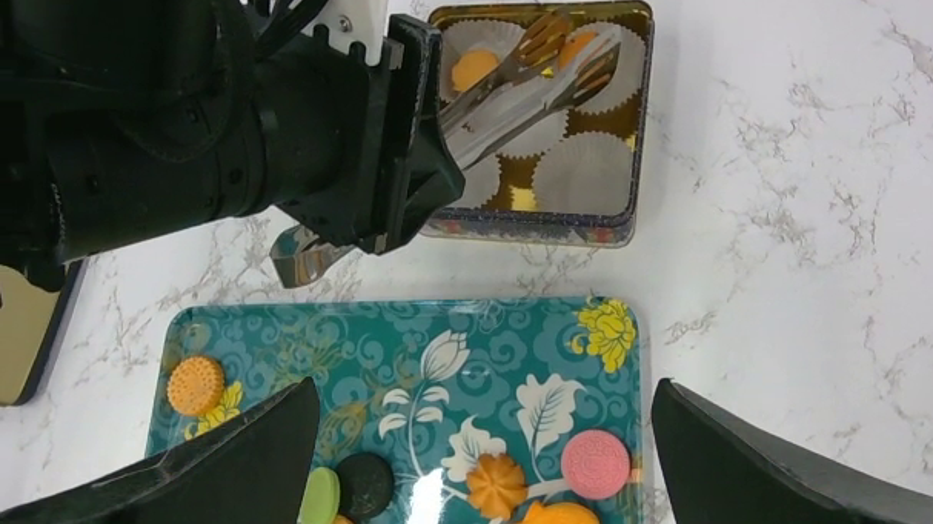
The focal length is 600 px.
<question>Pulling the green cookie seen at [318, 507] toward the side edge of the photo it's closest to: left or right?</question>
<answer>Left.</answer>
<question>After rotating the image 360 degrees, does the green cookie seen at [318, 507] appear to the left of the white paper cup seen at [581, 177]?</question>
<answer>Yes.</answer>
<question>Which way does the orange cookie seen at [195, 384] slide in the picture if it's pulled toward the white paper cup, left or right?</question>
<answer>Right.</answer>
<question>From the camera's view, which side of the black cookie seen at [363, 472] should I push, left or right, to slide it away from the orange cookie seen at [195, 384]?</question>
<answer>Left.</answer>
